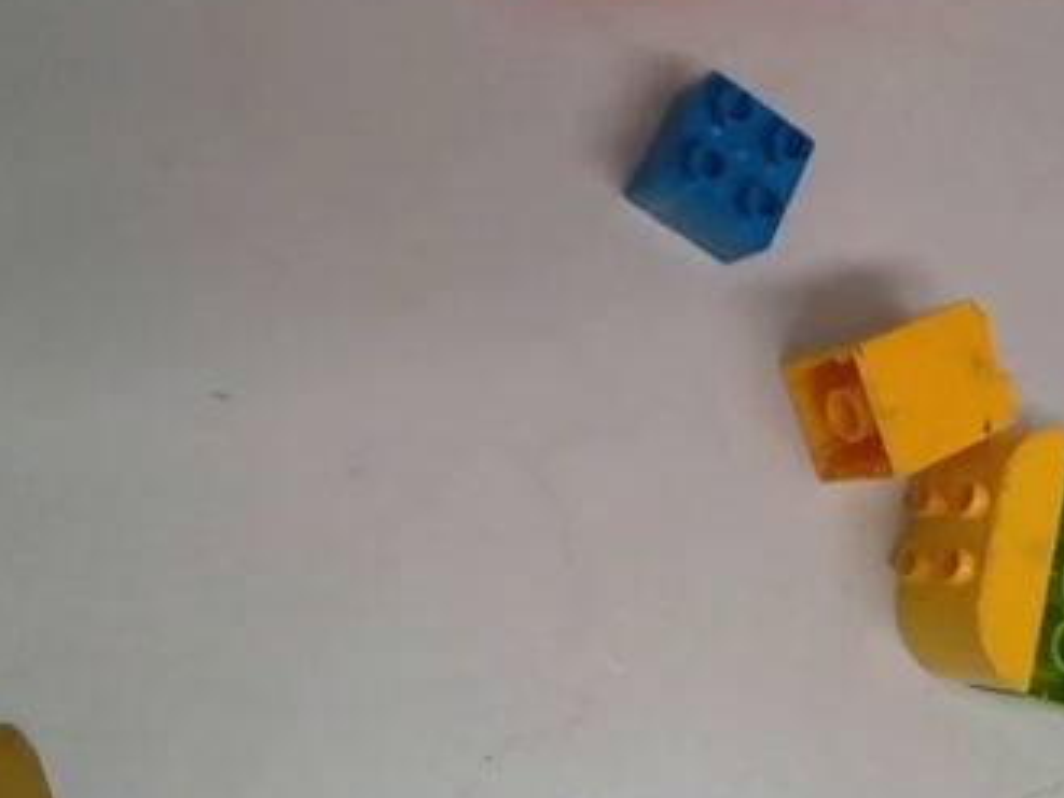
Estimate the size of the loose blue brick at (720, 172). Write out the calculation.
Actual size: about 3.6 cm
Endpoints: (679, 235), (767, 104)
Apparent size = sqrt((767 - 679)^2 + (235 - 104)^2) = 158 px
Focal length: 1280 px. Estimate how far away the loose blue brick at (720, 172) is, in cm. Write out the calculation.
Distance = focal length * actual size / apparent size = 1280 * 3.6 / 158 = 29.2 cm
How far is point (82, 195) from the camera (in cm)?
24.5
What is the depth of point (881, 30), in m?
0.338
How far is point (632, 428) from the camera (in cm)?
29.0
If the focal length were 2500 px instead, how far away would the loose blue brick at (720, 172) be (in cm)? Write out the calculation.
Distance = focal length * actual size / apparent size = 2500 * 3.6 / 158 = 57.0 cm
